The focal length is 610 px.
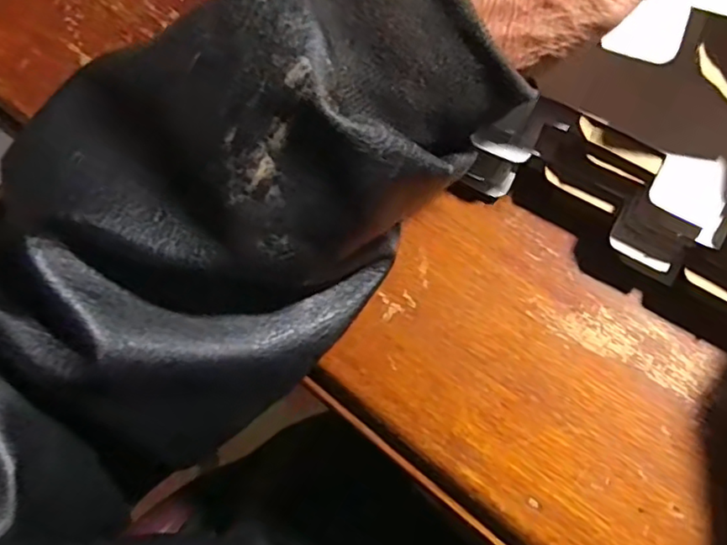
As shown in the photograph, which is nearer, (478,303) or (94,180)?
(94,180)

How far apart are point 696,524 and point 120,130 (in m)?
0.263

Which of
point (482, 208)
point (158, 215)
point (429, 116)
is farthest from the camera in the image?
point (482, 208)

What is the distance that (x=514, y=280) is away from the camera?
10.56 inches

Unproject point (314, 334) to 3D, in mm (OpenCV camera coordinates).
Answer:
(-17, 24, 260)

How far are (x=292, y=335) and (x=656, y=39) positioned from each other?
0.175 m

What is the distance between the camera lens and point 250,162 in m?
0.187

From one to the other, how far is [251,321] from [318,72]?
0.379ft

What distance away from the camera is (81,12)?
1.100 ft

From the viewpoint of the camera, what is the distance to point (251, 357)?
25.2cm

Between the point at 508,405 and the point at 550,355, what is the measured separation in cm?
2.8

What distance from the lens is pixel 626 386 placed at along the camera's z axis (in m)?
0.250

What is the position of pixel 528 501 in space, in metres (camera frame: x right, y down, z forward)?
(0.070, 0.093, 0.253)

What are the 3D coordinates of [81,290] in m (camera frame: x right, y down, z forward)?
(-0.090, 0.004, 0.228)

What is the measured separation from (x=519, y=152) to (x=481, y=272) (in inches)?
2.30

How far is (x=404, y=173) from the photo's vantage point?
0.185 metres

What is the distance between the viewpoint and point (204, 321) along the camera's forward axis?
24.5cm

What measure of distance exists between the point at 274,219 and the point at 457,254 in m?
0.105

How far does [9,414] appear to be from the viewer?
24.6 centimetres

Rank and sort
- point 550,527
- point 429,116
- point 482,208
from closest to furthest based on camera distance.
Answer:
point 429,116
point 550,527
point 482,208

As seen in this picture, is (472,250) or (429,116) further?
(472,250)

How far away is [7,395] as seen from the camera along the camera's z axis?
249 millimetres

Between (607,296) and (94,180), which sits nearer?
(94,180)
